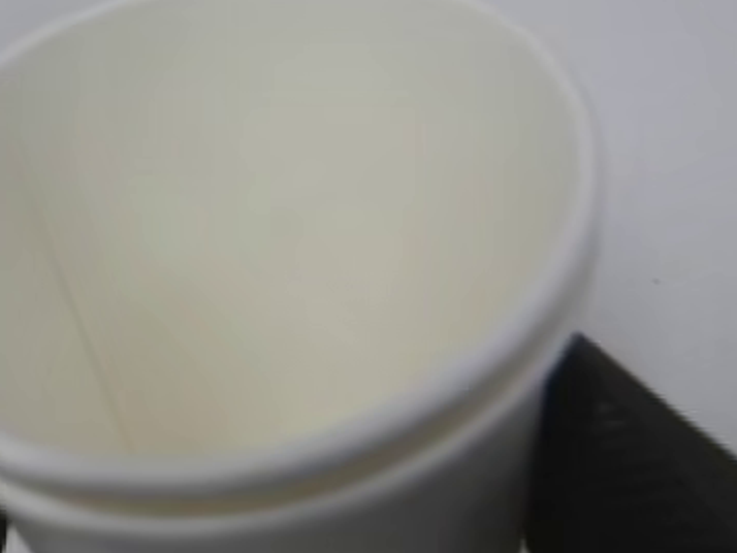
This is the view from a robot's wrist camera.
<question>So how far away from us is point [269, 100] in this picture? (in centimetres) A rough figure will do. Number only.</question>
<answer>12</answer>
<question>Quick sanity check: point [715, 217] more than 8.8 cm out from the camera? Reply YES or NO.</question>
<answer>YES</answer>
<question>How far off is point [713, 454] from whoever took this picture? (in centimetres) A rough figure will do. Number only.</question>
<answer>10</answer>
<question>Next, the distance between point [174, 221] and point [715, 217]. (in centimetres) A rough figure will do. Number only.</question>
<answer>12</answer>
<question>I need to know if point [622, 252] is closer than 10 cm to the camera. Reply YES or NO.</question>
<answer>NO</answer>
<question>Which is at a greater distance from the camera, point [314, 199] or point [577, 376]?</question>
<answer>point [314, 199]</answer>
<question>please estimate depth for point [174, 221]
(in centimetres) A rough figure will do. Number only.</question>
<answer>13</answer>
